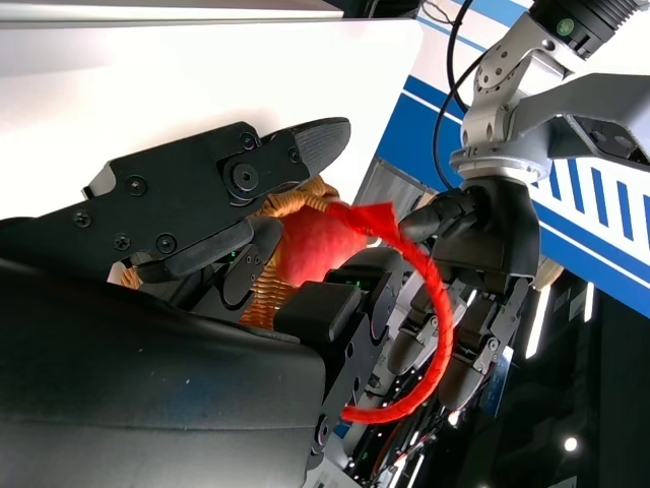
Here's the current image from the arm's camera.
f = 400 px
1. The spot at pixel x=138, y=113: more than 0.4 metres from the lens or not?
No
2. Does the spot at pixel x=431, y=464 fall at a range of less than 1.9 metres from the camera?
No
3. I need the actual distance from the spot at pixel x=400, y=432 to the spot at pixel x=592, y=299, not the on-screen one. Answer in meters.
Somewhere around 2.79 metres.
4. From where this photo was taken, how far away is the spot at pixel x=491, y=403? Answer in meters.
Around 4.20 metres.
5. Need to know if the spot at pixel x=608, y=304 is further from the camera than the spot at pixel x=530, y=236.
Yes
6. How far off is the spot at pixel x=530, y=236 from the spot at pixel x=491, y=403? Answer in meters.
Best guess: 4.52 metres.
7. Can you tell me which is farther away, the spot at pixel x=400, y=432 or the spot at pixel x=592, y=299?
Probably the spot at pixel x=400, y=432.
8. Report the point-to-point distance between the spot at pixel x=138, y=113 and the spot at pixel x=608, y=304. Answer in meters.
Estimated: 4.64 metres.
